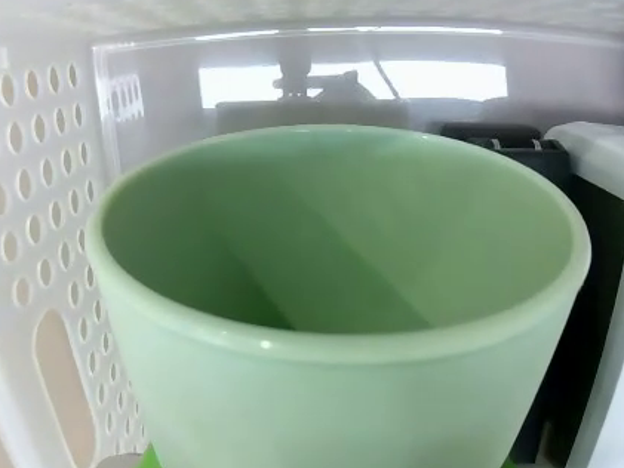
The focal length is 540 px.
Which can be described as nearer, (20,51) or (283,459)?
(283,459)

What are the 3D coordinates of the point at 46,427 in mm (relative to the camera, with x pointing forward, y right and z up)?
(128, -73, -53)

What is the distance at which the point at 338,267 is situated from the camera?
137mm

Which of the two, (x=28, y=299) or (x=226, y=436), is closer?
(x=226, y=436)

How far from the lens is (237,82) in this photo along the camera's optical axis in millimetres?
161

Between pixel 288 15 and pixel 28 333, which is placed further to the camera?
pixel 288 15

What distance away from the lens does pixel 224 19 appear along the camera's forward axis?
14.7cm

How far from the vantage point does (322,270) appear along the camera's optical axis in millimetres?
137

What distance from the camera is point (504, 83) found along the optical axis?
0.161 meters

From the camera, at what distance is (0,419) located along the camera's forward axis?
0.118m

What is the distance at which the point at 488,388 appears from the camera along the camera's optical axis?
0.068 metres

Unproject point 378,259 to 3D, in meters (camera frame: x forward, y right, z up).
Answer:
(0.133, 0.017, -0.006)

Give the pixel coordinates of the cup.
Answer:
(335, 342)

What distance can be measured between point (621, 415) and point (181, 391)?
0.381 ft

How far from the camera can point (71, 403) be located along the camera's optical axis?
20.4cm

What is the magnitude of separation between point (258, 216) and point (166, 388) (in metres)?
0.060

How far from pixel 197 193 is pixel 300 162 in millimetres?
26

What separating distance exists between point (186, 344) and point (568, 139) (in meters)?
0.126
